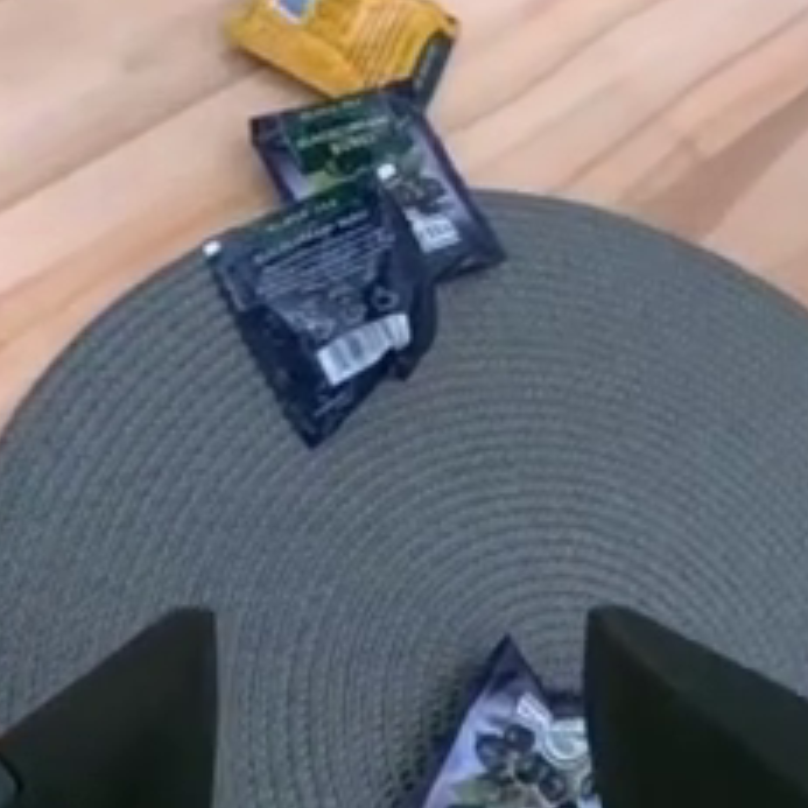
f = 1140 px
> What's the actual width across the dark sachet at 320,267?
a) 12 centimetres
b) 6 centimetres
b)
> Please give distance of the yellow sachet at 351,33 from the dark sachet at 320,267.
a) 5 centimetres
b) 7 centimetres
c) 11 centimetres
d) 16 centimetres
c)
> the depth at the dark sachet at 320,267?
a) 35 centimetres
b) 24 centimetres
c) 16 centimetres
d) 11 centimetres
a)
